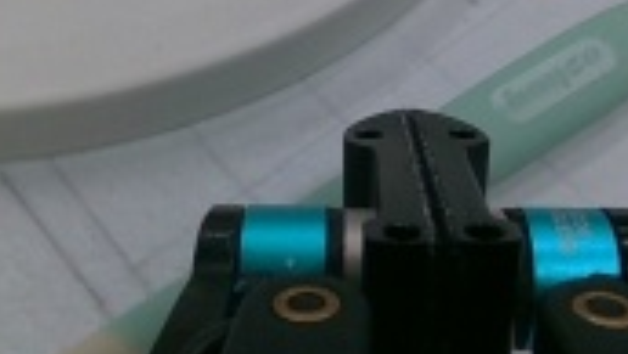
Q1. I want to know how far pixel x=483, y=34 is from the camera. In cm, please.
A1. 13.7 centimetres

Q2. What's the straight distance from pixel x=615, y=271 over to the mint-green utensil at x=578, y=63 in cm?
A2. 5.8 centimetres

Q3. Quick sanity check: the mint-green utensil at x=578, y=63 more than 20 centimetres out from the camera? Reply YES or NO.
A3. NO

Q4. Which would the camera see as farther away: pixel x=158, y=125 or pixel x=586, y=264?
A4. pixel x=158, y=125

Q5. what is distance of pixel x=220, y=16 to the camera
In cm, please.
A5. 12.2 centimetres

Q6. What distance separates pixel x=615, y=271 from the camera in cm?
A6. 7.9 centimetres

